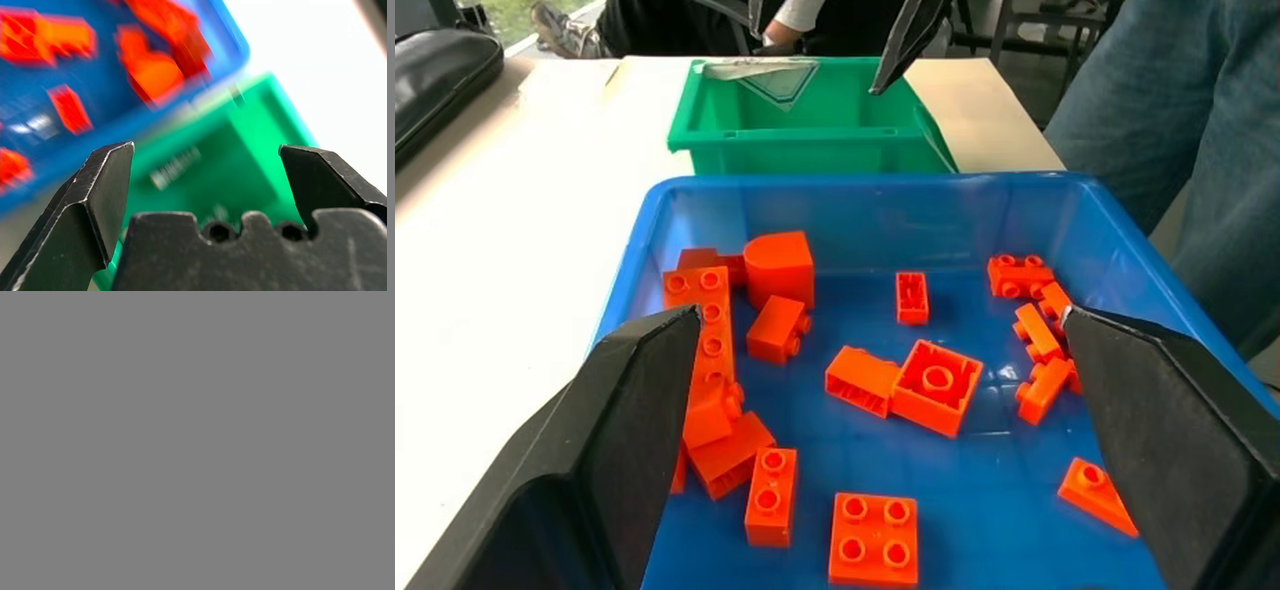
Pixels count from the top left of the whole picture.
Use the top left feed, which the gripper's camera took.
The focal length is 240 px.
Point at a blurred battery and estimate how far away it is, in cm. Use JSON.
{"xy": [174, 168], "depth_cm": 18.6}
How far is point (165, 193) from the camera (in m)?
0.184
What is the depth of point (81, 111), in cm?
18.3
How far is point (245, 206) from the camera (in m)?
0.193
